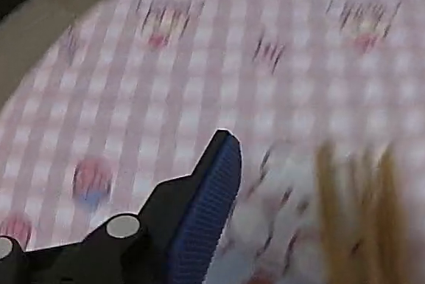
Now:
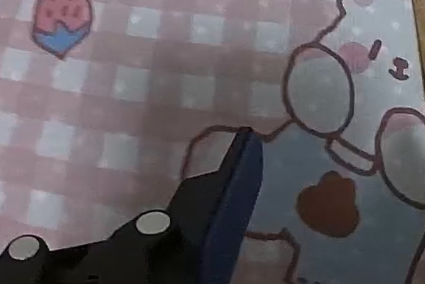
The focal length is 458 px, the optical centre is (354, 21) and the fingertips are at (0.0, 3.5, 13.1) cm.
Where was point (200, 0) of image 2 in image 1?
[175, 169]
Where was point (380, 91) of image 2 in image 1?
[289, 223]
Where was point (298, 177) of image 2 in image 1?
[238, 276]
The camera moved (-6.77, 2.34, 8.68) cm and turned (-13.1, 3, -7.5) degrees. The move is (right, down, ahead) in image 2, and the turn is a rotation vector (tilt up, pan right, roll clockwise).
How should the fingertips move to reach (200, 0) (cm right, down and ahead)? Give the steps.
In image 1: (175, 169)
Lens distortion: too large to triangulate
Depth by eye ≈ 16.3 cm
Right of the camera ≈ -5.7 cm
Down from the camera ≈ -0.8 cm
From the fingertips = (right, down, depth) - fingertips = (-5.7, -0.8, 16.3) - (0.0, 3.5, 13.1) = (-5.7, -4.3, 3.2) cm
Would the fingertips close on that exact spot? no
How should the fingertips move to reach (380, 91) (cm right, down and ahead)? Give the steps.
In image 1: (289, 223)
Lens distortion: too large to triangulate
Depth by eye ≈ 16.2 cm
Right of the camera = (x - centre x) * depth / focal length = (380 - 354) * 16.2 / 458 = 0.9 cm
Down from the camera = (y - centre y) * depth / focal length = (91 - 21) * 16.2 / 458 = 2.5 cm
From the fingertips = (right, down, depth) - fingertips = (0.9, 2.5, 16.2) - (0.0, 3.5, 13.1) = (0.9, -1.0, 3.1) cm
Would the fingertips close on that exact spot? no
